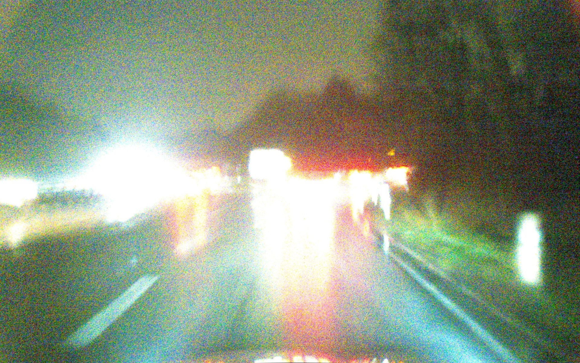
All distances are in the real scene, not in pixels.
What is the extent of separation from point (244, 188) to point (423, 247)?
32.4m

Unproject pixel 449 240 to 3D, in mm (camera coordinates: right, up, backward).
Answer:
(3502, -1341, -10997)

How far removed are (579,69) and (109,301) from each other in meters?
26.6

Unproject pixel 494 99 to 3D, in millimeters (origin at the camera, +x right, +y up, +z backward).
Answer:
(9698, 3646, -23717)

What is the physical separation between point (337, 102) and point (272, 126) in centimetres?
3248

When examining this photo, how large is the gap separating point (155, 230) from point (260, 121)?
2910 cm

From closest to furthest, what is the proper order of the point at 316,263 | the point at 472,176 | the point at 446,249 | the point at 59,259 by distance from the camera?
the point at 316,263 → the point at 59,259 → the point at 446,249 → the point at 472,176

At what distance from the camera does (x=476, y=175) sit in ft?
53.8

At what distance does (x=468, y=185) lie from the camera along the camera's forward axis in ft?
53.7

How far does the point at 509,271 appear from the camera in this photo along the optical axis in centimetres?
726

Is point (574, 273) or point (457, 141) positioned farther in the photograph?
point (457, 141)

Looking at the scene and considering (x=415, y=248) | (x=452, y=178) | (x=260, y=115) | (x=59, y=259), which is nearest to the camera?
(x=59, y=259)

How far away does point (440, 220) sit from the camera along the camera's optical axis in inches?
553

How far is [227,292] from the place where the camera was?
256 inches

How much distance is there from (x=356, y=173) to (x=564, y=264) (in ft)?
132

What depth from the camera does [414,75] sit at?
2440 cm

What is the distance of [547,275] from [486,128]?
1211cm

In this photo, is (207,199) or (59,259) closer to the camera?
(59,259)

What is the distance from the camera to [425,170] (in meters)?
26.8

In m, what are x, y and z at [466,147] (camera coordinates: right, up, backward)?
(6.31, 1.07, -17.92)

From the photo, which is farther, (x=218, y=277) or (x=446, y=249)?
(x=446, y=249)

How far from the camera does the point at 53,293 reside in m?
6.37

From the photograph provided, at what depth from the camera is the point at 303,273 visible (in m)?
7.58
